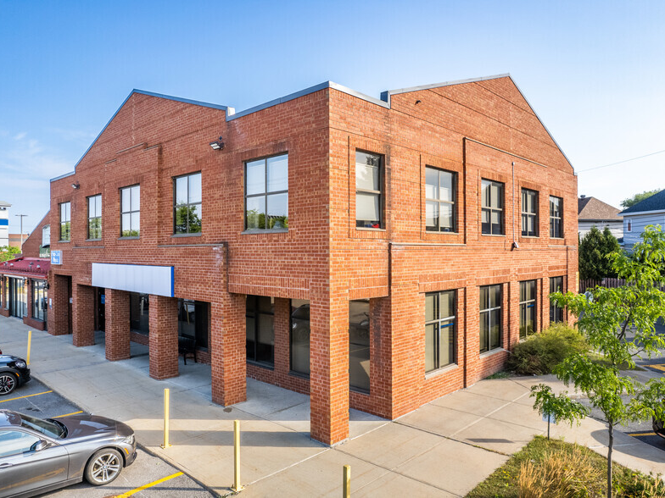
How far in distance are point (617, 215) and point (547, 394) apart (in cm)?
5276

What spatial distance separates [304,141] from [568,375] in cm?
662

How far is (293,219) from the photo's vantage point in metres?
9.78

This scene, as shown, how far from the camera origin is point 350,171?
377 inches

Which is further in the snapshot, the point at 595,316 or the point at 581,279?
the point at 581,279

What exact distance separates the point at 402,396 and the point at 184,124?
9822 mm

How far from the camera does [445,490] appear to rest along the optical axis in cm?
728

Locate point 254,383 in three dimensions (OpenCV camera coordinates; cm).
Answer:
(-240, 410, 1344)

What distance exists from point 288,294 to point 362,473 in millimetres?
3850

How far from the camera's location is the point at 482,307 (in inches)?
551

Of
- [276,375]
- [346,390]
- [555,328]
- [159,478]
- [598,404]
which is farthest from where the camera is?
[555,328]

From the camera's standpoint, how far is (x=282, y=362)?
1292cm

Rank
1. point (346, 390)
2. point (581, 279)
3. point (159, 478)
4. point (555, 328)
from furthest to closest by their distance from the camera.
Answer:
point (581, 279) → point (555, 328) → point (346, 390) → point (159, 478)

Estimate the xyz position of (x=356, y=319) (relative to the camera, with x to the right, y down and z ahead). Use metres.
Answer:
(0.62, 1.83, 11.47)

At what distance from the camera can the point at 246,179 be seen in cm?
1122

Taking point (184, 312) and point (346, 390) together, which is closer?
point (346, 390)

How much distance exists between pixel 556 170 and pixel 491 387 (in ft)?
32.0

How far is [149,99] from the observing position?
14592 mm

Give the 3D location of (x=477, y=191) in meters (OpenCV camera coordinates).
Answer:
(4.32, -1.72, 13.39)

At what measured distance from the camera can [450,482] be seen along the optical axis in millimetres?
7549

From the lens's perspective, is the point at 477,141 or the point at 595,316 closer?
the point at 595,316

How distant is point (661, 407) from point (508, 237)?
360 inches

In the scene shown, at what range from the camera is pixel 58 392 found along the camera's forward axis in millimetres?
12299
